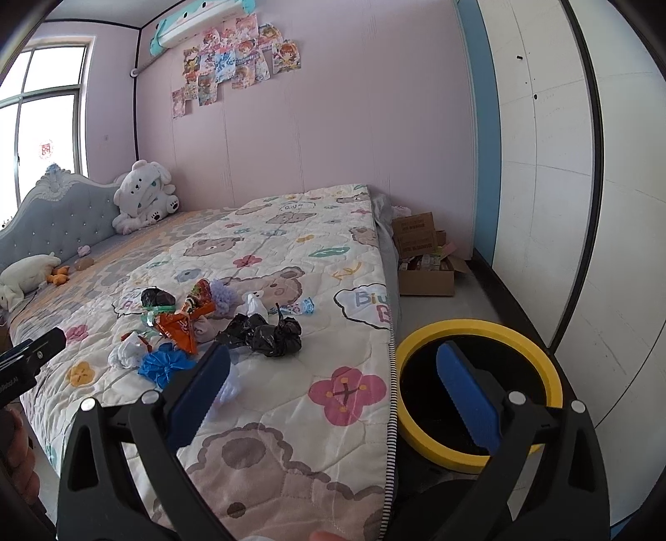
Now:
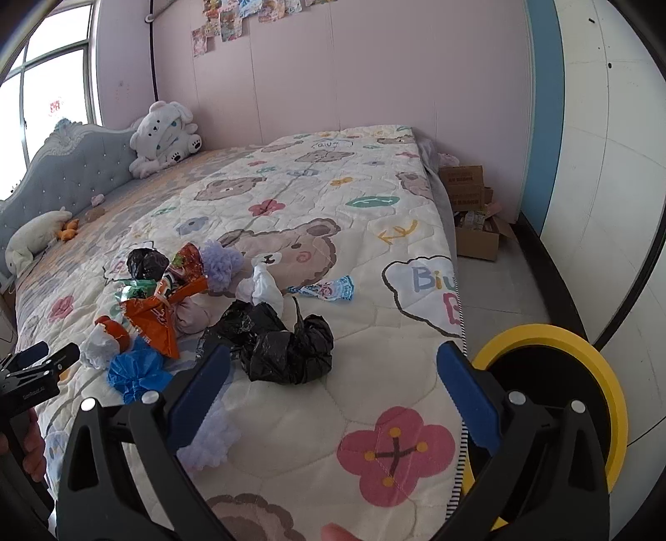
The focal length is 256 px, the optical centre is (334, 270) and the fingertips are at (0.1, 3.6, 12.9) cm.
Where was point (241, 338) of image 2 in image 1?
[243, 335]
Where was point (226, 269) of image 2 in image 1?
[226, 299]
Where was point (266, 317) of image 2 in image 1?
[259, 320]
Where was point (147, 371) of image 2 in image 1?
[176, 360]
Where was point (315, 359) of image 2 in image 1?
[291, 340]
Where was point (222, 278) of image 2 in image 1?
[224, 305]
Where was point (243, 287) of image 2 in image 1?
[240, 310]
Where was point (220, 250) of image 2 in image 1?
[222, 286]
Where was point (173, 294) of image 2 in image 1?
[193, 312]
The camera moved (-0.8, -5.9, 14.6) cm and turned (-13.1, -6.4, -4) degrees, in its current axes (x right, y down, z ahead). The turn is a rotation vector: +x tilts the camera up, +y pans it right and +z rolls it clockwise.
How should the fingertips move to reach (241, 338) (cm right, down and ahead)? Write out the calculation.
In image 1: (243, 335)
Lens distortion: small
With the camera's turn undone = (243, 335) rotated by (13.1, 6.4, 4) degrees = (274, 269)
Disparity in y = 269 - 338 = -69 px
Pixels from centre = 269 - 270 = -1 px
Depth = (focal length × move down - pixels from centre × move ahead) / disparity = (256 × (-5.9) - (-1) × 14.6) / (-69) = (-1510.4 - (-14.6)) / (-69) = -1495.8 / (-69) = 21.7 cm
Right of the camera ≈ -8.5 cm
Down from the camera ≈ 6.3 cm
From the fingertips = (right, down, depth) - fingertips = (-8.5, 6.3, 21.7) - (0.1, 3.6, 12.9) = (-8.6, 2.7, 8.8) cm
Would closing now pinch that exact spot? no
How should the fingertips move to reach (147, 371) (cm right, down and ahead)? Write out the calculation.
In image 1: (176, 360)
Lens distortion: too large to triangulate
Depth by eye ≈ 18.2 cm
Right of the camera ≈ -18.0 cm
Down from the camera ≈ 9.8 cm
From the fingertips = (right, down, depth) - fingertips = (-18.0, 9.8, 18.2) - (0.1, 3.6, 12.9) = (-18.1, 6.2, 5.3) cm
Would closing now pinch that exact spot? no
